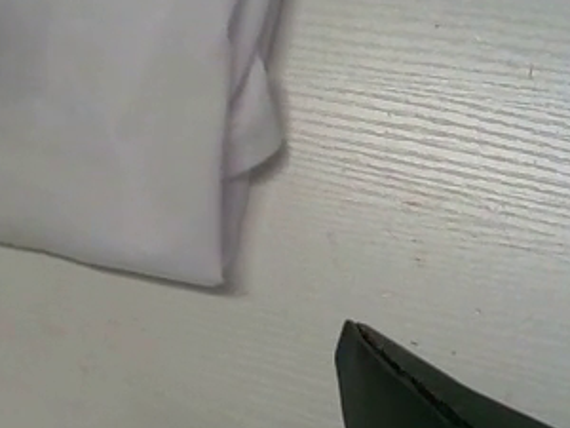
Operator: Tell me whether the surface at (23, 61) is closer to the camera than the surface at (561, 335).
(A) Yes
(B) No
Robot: B
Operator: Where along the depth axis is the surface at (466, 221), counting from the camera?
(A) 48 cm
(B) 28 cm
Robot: B
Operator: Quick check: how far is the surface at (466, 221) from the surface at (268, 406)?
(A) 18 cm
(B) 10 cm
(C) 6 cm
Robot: B
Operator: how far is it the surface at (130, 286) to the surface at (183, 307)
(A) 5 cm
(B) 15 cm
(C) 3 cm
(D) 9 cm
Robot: C
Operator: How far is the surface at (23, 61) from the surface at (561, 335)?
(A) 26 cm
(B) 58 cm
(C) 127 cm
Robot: A
